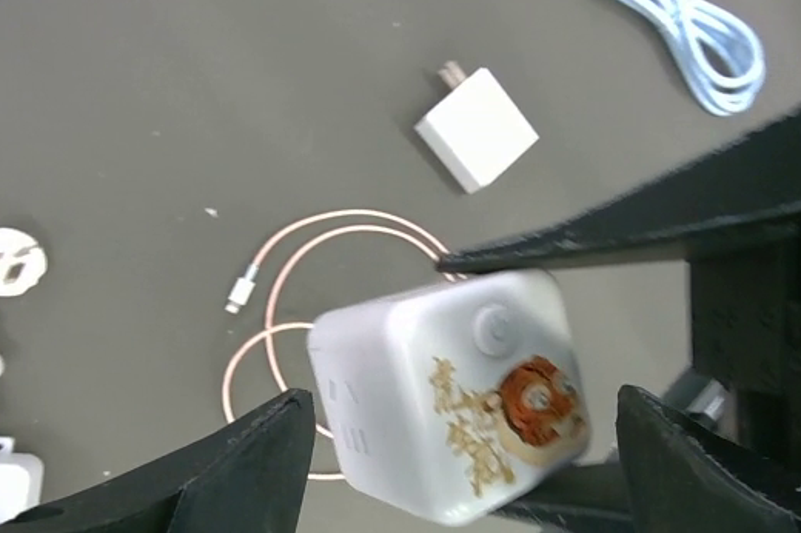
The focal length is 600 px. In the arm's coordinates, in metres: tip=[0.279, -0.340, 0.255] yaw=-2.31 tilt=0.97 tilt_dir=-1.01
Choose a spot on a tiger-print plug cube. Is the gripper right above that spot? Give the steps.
Tiger-print plug cube: at (452, 399)
Where the gripper would land: (463, 401)
Error right in the picture ≈ -0.005 m
Error up in the picture ≈ 0.001 m
Picture right, in the arm's axes = (cos(yaw), sin(yaw)) = (cos(-2.31), sin(-2.31)) = (-0.674, -0.739)
Picture up, in the arm's axes = (-sin(yaw), cos(yaw)) = (0.739, -0.674)
Move = error right × picture right + error up × picture up = -0.005 × (-0.674, -0.739) + 0.001 × (0.739, -0.674) = (0.004, 0.003) m
Target = tip + move = (0.279, -0.340) + (0.004, 0.003) = (0.283, -0.337) m
Distance to move = √(0.004² + 0.003²) = 0.005 m
Lined up (within 0.02 m)? 0.005 < 0.02, so yes
